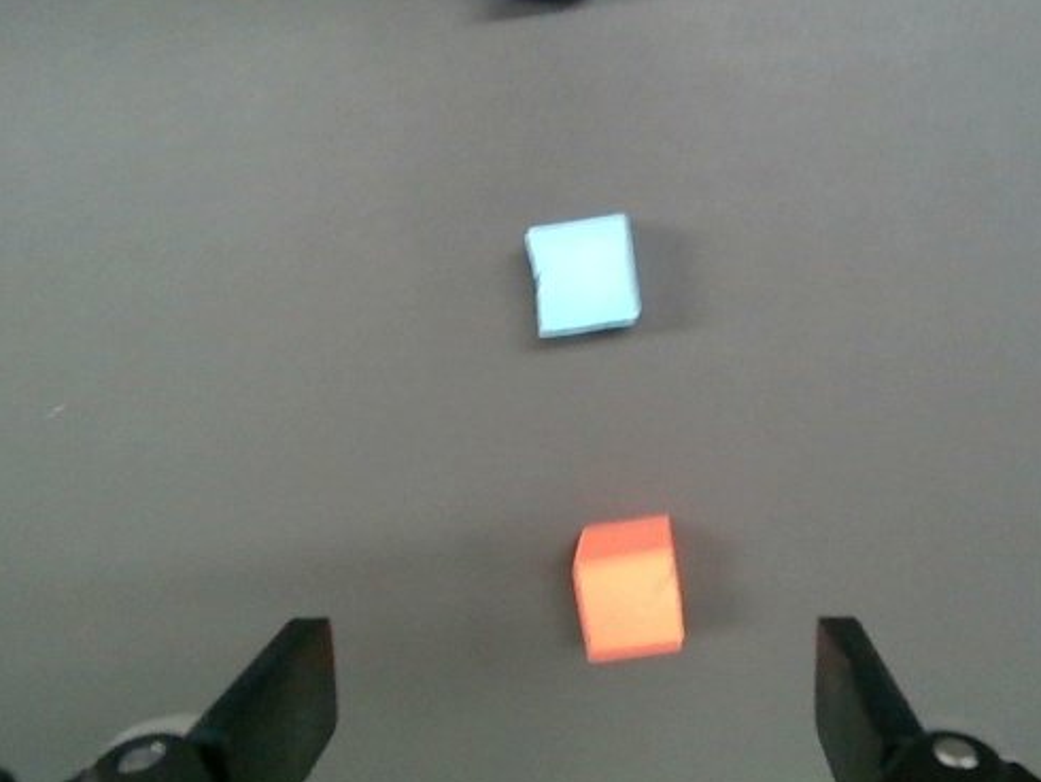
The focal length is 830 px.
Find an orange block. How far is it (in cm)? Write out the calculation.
Location: (629, 598)
Opposite edges: (618, 523), (636, 656)
Size in pixels = sqrt((636 - 618)**2 + (656 - 523)**2) = 134 px
Real size ~ 8.6 cm
Distance = focal length * real size / size in pixels = 830 * 8.6 / 134 = 53.3 cm
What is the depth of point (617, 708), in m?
0.595
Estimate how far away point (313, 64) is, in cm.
53.8
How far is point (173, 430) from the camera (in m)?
0.577
